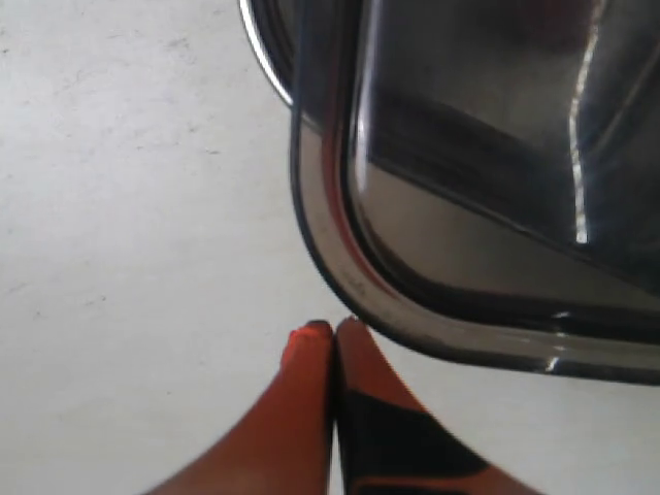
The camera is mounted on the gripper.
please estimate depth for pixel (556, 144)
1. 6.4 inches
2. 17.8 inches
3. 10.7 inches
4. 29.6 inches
1.

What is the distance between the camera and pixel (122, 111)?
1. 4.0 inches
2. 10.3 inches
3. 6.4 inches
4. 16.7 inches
3.

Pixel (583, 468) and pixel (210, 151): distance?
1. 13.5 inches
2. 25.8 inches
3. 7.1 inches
3.

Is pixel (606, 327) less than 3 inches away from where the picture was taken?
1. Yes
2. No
2.

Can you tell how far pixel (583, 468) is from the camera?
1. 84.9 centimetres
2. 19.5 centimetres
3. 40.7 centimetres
2.

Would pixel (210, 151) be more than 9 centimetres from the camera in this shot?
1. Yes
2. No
1.

